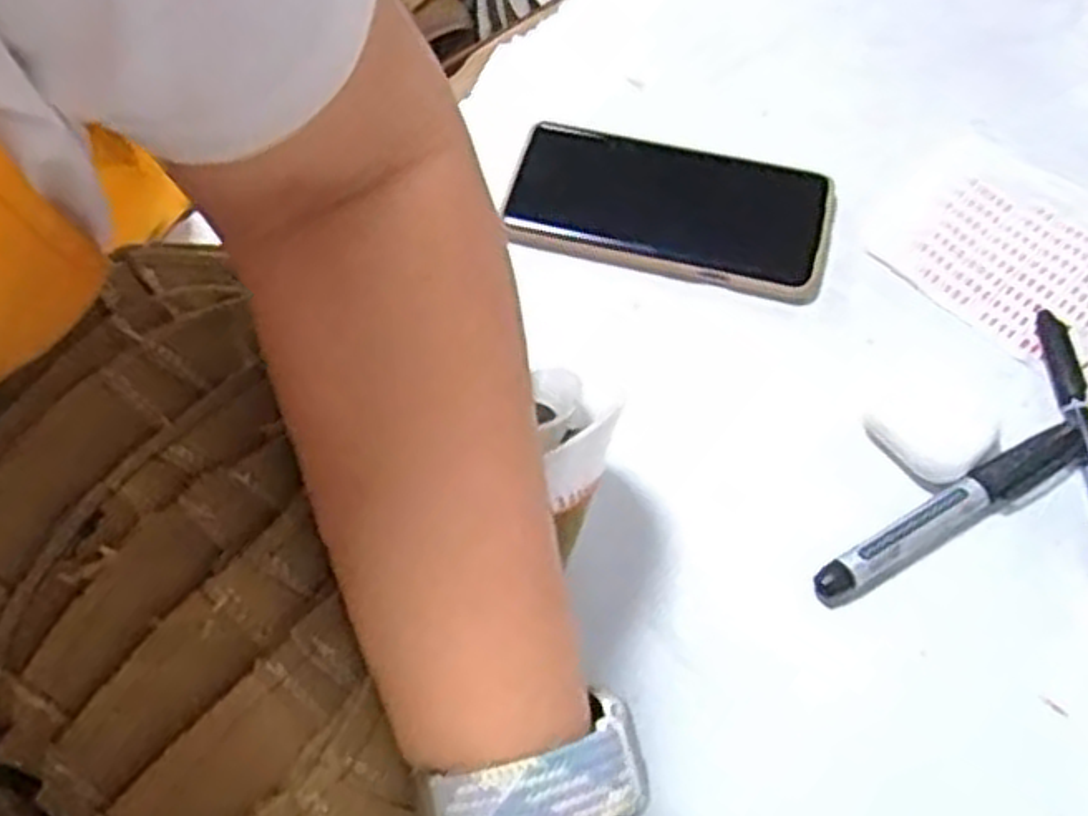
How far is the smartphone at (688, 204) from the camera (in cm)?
56.7
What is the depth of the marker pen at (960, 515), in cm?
47.1
